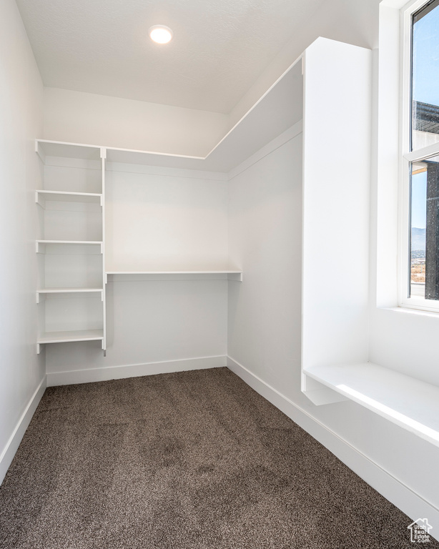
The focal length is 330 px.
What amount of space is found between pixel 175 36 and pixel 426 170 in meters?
1.86

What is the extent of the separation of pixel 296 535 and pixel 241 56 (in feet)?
9.52

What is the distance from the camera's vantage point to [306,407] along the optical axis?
2.14 meters

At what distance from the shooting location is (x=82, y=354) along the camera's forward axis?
10.0ft

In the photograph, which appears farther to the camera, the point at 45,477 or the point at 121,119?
the point at 121,119

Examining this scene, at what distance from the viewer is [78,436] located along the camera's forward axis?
2094mm

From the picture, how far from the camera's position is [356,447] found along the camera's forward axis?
5.63ft

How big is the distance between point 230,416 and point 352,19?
2490mm

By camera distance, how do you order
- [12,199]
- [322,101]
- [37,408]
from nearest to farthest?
1. [322,101]
2. [12,199]
3. [37,408]

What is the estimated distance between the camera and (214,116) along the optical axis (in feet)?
11.3

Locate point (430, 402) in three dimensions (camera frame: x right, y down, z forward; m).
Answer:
(0.74, 0.45, 1.17)

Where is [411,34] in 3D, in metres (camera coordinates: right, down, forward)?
(0.90, -1.12, 1.55)

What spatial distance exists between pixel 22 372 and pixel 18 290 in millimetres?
538

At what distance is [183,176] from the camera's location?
3303mm

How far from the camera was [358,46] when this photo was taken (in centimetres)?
161

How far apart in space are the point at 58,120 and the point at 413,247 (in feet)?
9.86

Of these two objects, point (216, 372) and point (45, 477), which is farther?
point (216, 372)

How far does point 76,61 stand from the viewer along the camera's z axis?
8.39ft

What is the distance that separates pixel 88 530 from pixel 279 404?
147 centimetres

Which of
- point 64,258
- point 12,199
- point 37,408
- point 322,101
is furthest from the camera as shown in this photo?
point 64,258

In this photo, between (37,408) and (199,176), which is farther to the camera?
(199,176)

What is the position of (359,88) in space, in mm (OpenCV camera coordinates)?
(670, -889, 1589)

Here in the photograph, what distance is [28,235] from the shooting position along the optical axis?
2.30 metres
